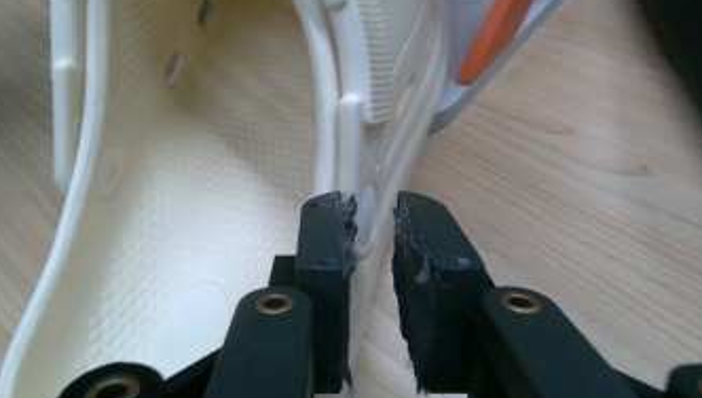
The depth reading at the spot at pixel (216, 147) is 187mm.
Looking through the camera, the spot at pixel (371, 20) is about 99mm away.
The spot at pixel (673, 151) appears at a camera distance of 192mm.
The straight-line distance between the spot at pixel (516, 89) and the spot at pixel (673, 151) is 67mm.
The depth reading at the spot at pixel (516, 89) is 215mm.
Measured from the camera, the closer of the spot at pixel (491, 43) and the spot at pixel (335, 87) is the spot at pixel (335, 87).
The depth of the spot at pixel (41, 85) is 239mm.
